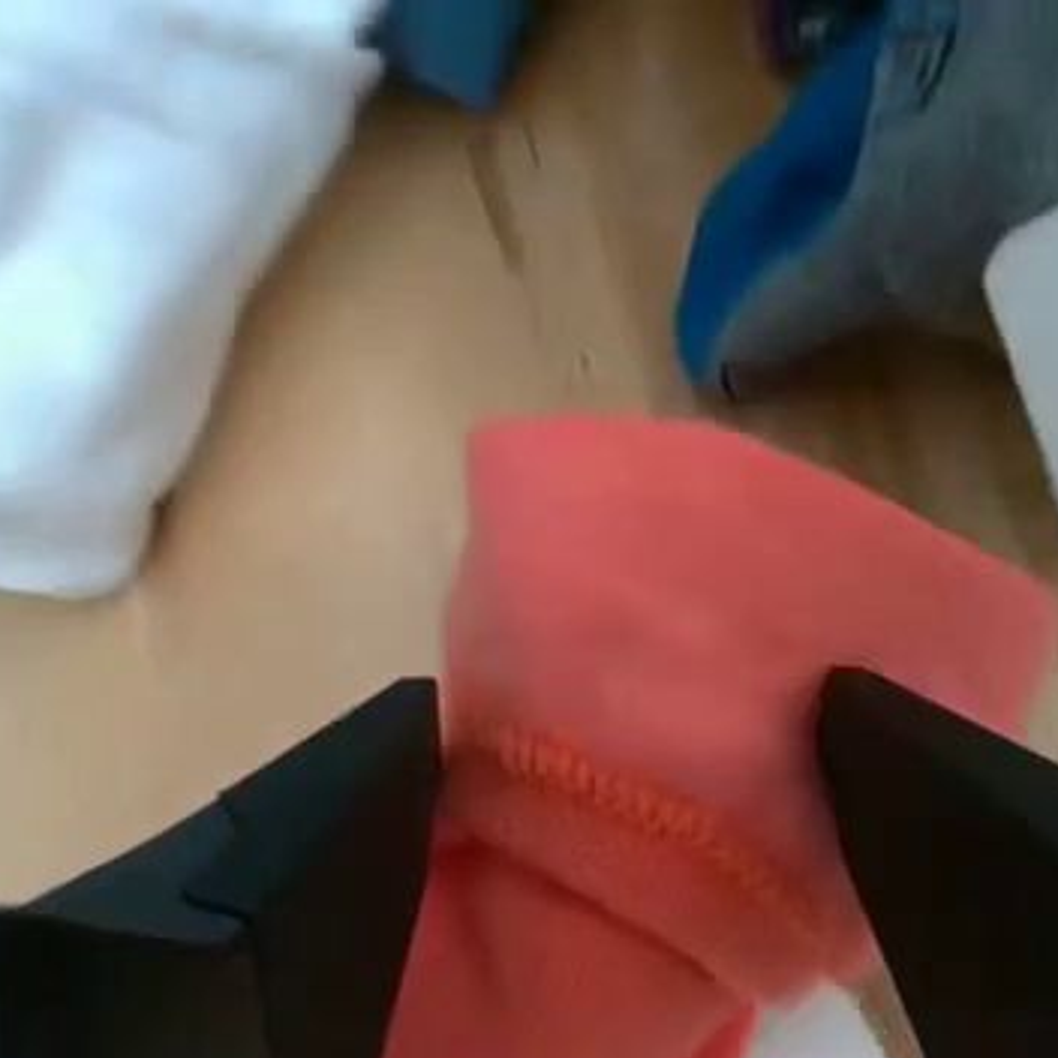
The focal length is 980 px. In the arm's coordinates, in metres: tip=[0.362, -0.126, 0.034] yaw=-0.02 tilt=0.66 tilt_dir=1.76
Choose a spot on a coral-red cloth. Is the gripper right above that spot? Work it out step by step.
Coral-red cloth: pixel (638, 665)
Going straight down, the gripper lands at: (644, 720)
Error right in the picture ≈ 0.001 m
Error up in the picture ≈ 0.004 m
Picture right, in the arm's axes = (cos(yaw), sin(yaw)) = (cos(-0.02), sin(-0.02)) = (1.000, -0.020)
Picture up, in the arm's axes = (-sin(yaw), cos(yaw)) = (0.020, 1.000)
Move = error right × picture right + error up × picture up = 0.001 × (1.000, -0.020) + 0.004 × (0.020, 1.000) = (0.001, 0.004) m
Goal = tip + move = (0.362, -0.126) + (0.001, 0.004) = (0.363, -0.122) m
Length of the move = √(0.001² + 0.004²) = 0.004 m
Lined up (within 0.02 m)? 0.004 < 0.02, so yes
